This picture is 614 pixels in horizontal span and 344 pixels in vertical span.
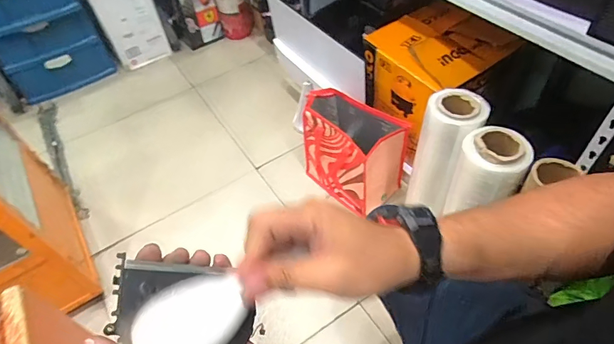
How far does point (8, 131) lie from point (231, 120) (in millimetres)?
763

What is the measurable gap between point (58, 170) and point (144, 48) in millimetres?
736

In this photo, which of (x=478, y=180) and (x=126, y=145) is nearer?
(x=478, y=180)

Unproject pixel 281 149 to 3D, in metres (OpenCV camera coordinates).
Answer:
(-0.099, -0.088, 1.554)

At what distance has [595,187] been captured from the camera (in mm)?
339

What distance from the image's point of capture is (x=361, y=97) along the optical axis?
3.987 ft

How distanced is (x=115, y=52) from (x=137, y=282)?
6.373 feet

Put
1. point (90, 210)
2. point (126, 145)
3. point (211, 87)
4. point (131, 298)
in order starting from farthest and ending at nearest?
point (211, 87), point (126, 145), point (90, 210), point (131, 298)

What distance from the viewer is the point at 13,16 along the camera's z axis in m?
1.594

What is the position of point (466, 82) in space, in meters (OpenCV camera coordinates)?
(0.424, -0.237, 1.050)

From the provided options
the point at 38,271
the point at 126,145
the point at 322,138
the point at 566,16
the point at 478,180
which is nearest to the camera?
the point at 566,16

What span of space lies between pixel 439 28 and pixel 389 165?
43.3cm

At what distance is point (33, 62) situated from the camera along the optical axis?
5.827 ft

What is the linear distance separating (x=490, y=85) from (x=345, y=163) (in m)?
0.511

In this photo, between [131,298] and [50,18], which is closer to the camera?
[131,298]

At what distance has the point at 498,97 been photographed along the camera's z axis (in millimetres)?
1273

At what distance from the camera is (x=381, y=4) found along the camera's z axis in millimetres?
1227

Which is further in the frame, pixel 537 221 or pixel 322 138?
pixel 322 138

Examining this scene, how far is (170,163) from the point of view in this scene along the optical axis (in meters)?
1.550

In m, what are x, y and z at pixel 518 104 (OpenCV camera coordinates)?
(0.693, -0.223, 1.298)

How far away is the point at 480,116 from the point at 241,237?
2.705 ft

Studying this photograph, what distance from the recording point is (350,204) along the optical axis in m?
1.297

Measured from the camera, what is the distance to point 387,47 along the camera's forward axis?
113.3cm
